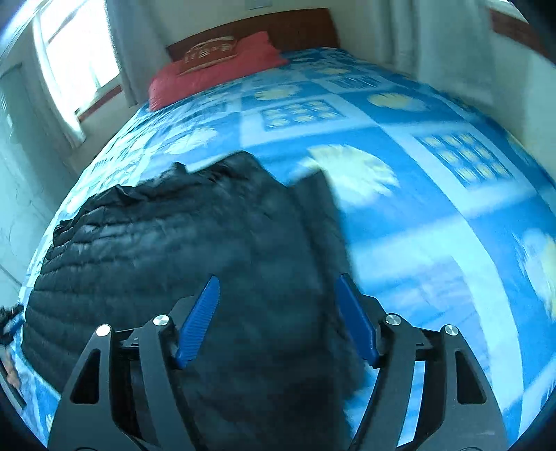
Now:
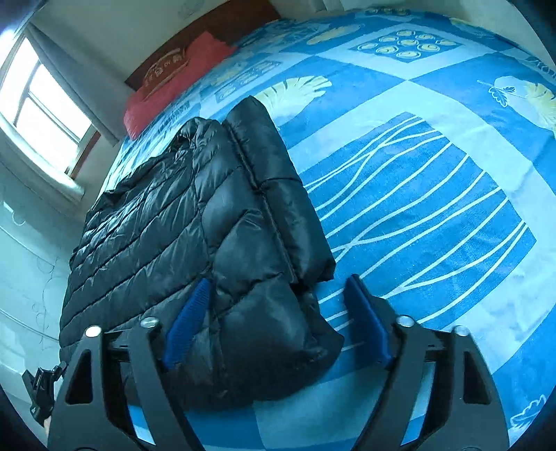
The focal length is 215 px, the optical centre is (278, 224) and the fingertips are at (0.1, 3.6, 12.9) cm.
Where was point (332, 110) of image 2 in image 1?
[392, 220]
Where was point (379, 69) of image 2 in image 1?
[439, 184]
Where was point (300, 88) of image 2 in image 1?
[362, 169]
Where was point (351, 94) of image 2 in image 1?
[411, 207]
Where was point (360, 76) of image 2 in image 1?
[422, 185]
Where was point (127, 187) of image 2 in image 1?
[145, 197]
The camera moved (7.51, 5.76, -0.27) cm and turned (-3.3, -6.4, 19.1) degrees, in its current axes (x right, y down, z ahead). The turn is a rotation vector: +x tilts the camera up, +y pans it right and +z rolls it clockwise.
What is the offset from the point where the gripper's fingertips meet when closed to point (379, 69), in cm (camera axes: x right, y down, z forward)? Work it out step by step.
Match in image 1: (439, 184)
Lens distortion: too large to triangulate
Estimated depth: about 18.5 cm
Right of the camera: about 12.0 cm
Down from the camera: about -18.5 cm
From the fingertips = (right, down, depth) - fingertips = (12.0, -18.5, 18.5) - (0.1, 3.6, 12.9) = (11.9, -22.1, 5.6) cm
Is that point where the fingertips would close? no
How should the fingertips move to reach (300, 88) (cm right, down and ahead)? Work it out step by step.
Match in image 1: (362, 169)
Lens distortion: large, but it has little effect on this depth
Without the rotation = (362, 169) rotated by (3.3, 6.4, -19.1) degrees = (366, 122)
Shift in x = 366 - 300 = 66 px
Pixels from centre = 366 - 278 = 88 px
Depth = (focal length * move right - pixels from centre * move ahead) / shift = (215 * 7.51 - 88 * (-0.27)) / 66 = (1614.65 - (-23.76)) / 66 = 1638.41 / 66 = 24.8 cm
Right of the camera: about 2.9 cm
Down from the camera: about -18.4 cm
From the fingertips = (right, down, depth) - fingertips = (2.9, -18.4, 24.8) - (0.1, 3.6, 12.9) = (2.8, -22.0, 11.9) cm
Is that point where the fingertips would close? no
